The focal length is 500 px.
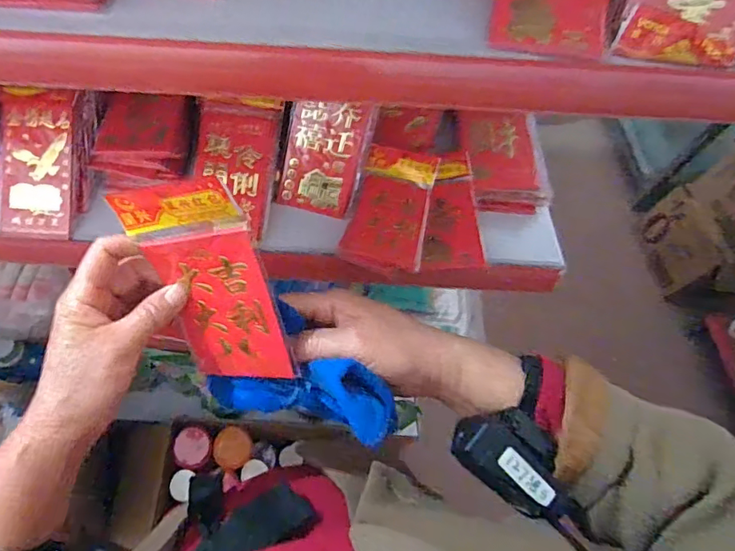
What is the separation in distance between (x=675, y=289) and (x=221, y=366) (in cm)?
168.1

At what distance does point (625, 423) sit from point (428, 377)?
0.119 metres

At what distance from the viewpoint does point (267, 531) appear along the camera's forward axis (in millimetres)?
359

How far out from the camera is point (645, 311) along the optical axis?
183.2cm

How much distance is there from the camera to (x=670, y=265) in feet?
5.643

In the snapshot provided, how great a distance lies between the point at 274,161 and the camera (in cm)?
58.3

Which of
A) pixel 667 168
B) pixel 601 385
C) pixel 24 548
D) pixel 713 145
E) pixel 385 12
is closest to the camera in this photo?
pixel 24 548

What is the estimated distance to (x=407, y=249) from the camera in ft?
1.938

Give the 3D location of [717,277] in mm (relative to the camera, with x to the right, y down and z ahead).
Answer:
(932, -16, 1575)

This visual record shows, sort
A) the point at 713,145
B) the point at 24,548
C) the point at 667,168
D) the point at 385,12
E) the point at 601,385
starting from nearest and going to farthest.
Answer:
the point at 24,548, the point at 601,385, the point at 385,12, the point at 713,145, the point at 667,168

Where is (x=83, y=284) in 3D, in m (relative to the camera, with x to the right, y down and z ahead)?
(-0.184, 0.006, 0.305)

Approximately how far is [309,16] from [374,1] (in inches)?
3.12

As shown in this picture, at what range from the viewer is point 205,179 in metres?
0.573

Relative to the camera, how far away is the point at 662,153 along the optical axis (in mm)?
1698

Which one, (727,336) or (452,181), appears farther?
(727,336)

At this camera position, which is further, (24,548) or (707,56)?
(707,56)

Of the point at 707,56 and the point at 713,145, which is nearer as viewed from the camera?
the point at 707,56

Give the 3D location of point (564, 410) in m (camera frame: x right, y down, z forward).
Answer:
(0.119, 0.081, 0.358)

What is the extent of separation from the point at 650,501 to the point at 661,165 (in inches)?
63.76

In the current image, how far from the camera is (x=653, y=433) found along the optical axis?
0.354 metres

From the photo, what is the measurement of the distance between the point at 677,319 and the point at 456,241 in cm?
138.1

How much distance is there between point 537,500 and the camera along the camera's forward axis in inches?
13.49

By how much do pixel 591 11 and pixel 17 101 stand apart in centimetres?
57.6
